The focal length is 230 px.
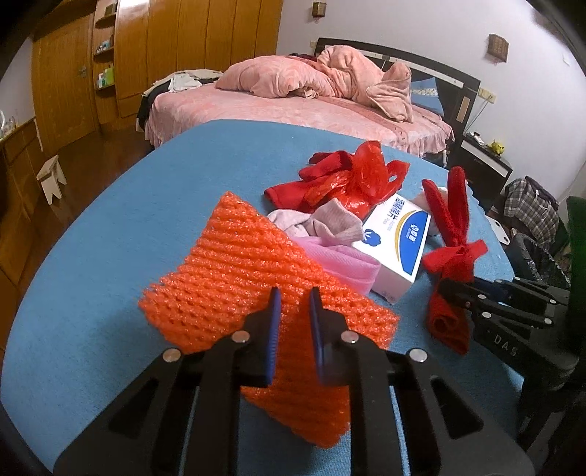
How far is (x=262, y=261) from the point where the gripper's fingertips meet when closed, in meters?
0.030

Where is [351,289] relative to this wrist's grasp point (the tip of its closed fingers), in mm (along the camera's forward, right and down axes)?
(4, 35, -5)

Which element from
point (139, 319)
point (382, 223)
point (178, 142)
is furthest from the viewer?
point (178, 142)

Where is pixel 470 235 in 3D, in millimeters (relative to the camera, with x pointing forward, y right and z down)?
(238, 238, -7)

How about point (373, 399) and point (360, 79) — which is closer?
point (373, 399)

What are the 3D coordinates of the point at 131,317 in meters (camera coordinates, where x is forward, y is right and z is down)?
(0.122, -0.115, 0.054)

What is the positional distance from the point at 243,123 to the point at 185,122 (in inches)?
17.46

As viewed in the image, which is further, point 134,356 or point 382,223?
point 382,223

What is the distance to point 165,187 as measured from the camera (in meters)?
0.230

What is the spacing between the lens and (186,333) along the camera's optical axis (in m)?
0.114

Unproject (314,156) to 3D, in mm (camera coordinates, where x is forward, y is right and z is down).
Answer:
(255, 23, -100)

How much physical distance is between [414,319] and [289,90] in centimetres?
95.6

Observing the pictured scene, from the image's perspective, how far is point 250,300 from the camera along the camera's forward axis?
122 mm

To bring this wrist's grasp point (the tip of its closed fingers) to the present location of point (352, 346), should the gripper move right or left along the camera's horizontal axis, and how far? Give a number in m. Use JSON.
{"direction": "right", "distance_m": 0.021}

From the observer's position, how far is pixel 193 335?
113 millimetres

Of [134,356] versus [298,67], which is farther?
[298,67]

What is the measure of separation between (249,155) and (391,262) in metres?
0.246

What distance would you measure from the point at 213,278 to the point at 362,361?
0.326 ft

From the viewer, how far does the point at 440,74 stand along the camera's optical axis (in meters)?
1.300

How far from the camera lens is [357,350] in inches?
2.74

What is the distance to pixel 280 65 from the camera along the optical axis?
75.0 centimetres

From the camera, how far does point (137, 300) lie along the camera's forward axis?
13.2 cm

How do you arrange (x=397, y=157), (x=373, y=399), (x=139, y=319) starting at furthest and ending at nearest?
1. (x=397, y=157)
2. (x=139, y=319)
3. (x=373, y=399)

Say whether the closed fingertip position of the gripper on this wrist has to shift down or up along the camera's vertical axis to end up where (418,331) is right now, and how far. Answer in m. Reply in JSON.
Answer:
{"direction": "down", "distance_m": 0.033}

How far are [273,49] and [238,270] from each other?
3766mm

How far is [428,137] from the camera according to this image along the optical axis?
40.98 inches

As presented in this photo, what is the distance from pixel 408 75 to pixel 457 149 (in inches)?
36.81
